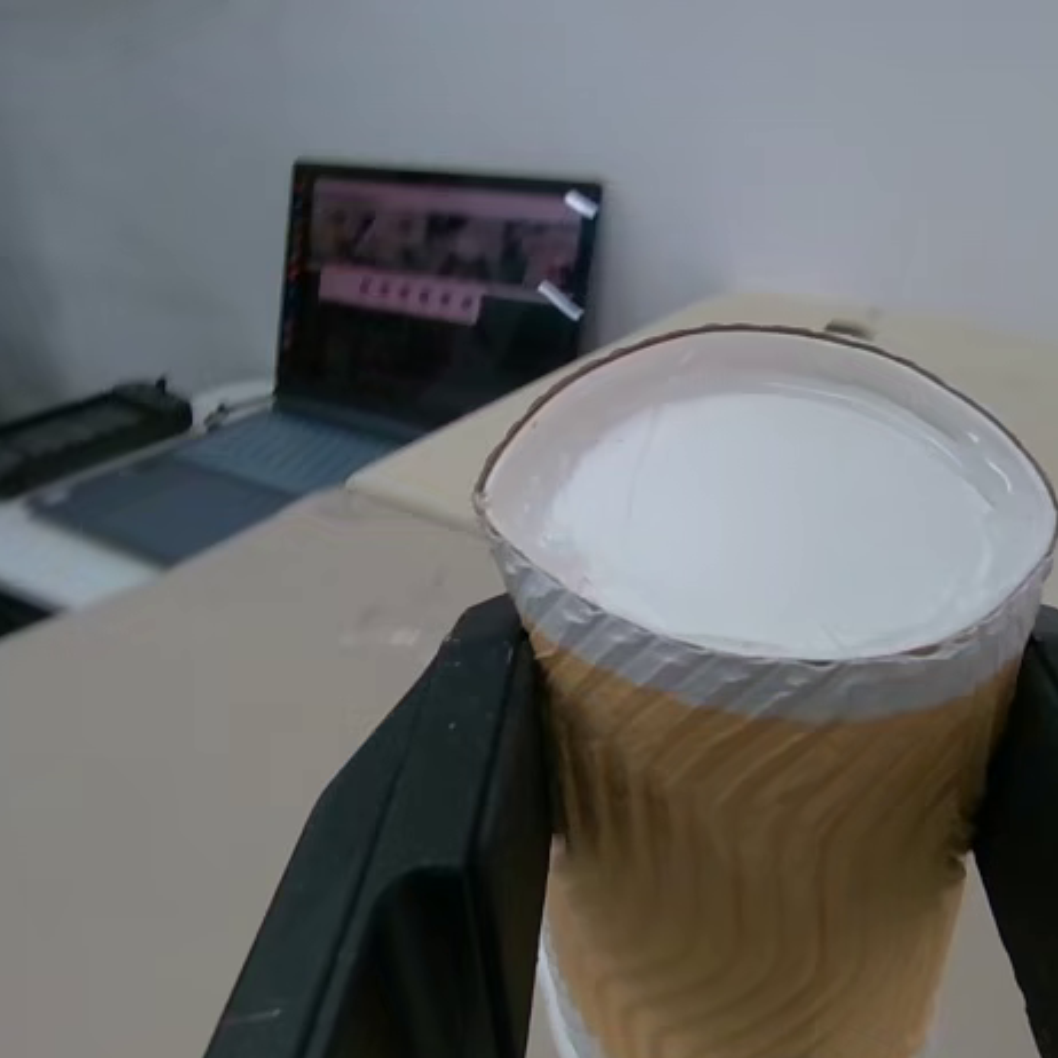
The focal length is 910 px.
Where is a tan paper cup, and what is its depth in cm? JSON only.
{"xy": [772, 548], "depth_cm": 7.6}
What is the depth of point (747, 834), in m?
0.070
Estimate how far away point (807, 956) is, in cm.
7.8
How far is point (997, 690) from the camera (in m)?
0.074
